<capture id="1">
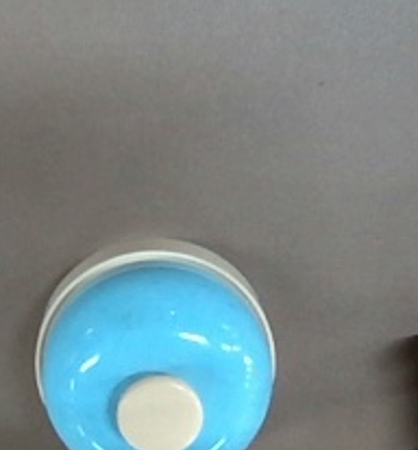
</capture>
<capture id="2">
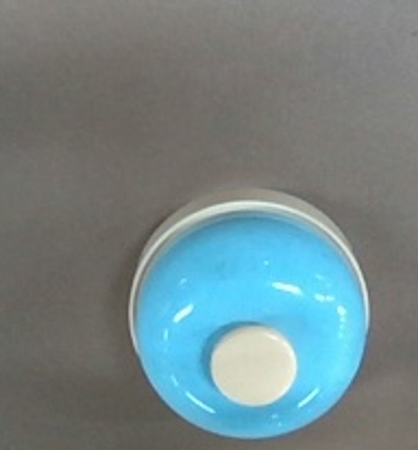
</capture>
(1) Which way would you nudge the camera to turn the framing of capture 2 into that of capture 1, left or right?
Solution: right
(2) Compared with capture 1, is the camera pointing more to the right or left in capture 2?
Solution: left
